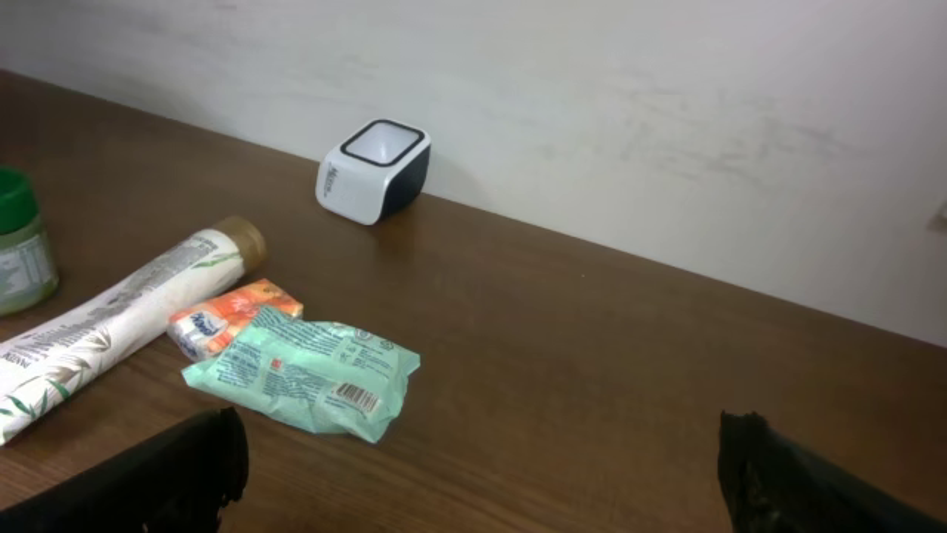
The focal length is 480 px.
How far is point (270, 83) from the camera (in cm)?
64.6
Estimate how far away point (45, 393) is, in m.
0.252
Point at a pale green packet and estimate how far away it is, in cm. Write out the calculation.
Location: (314, 372)
Opposite edges: (231, 343), (402, 405)
Span in the image = sqrt((402 - 231)**2 + (405 - 343)**2) = 182 px
True span ~ 10.9 cm
Depth = focal length * true span / span in the image = 480 * 10.9 / 182 = 28.7 cm
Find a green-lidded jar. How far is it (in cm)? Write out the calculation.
Location: (27, 271)
Opposite edges: (28, 182), (28, 305)
Span in the image = 305 - 182 = 123 px
True span ~ 8.5 cm
Depth = focal length * true span / span in the image = 480 * 8.5 / 123 = 33.2 cm
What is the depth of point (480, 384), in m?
0.352
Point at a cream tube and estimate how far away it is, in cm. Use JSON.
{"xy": [67, 350], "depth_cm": 27.3}
